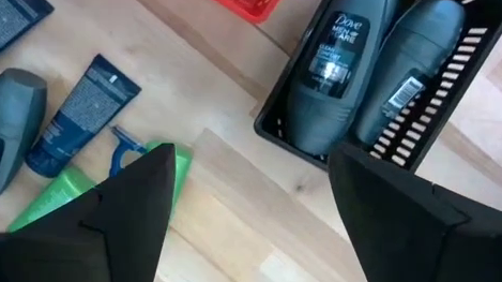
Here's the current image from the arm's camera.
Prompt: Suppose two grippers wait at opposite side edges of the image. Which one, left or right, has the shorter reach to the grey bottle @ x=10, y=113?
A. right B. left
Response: B

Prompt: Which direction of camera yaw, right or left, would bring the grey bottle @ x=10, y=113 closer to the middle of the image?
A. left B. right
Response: A

